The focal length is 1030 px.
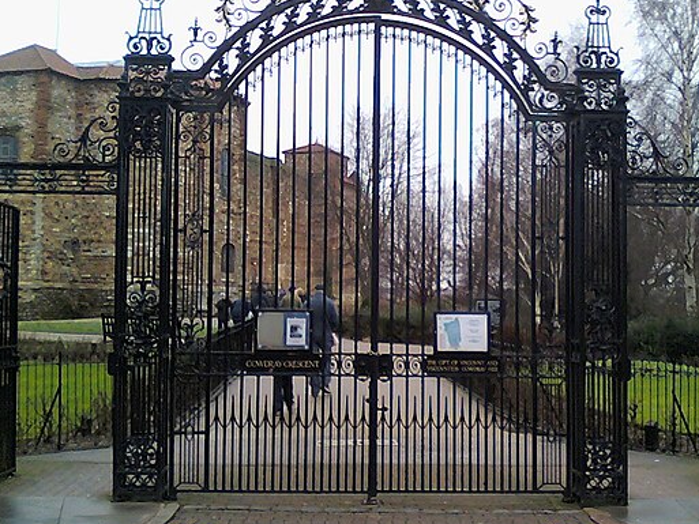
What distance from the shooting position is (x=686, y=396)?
20.1 meters

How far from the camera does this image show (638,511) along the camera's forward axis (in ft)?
31.7

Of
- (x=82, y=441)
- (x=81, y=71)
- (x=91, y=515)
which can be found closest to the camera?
(x=91, y=515)

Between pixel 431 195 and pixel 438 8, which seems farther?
pixel 431 195

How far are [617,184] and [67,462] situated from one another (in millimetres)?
7158

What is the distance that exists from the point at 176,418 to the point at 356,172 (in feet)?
11.7

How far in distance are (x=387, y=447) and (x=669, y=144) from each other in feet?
72.7

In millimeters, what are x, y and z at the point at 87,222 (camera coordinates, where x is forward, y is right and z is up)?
(42717, -10562, 1608)

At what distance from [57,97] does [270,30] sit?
127 feet

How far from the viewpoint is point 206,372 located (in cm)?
1026

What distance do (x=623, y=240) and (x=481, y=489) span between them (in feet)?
9.71

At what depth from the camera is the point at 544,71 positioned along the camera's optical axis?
1030 centimetres

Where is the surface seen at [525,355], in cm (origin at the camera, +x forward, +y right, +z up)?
(990, 170, -91)

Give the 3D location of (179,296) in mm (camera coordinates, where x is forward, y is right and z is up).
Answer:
(11373, -1840, -368)

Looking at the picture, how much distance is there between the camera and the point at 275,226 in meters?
10.4

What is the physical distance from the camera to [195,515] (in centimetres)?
978

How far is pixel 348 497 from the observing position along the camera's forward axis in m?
10.5

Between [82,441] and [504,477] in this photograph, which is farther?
[82,441]

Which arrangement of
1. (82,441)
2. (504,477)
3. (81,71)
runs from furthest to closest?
(81,71), (82,441), (504,477)

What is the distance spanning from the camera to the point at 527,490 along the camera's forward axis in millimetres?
10453

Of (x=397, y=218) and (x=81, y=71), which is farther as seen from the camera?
(x=81, y=71)

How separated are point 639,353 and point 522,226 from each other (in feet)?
18.8

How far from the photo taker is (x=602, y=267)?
1009 centimetres
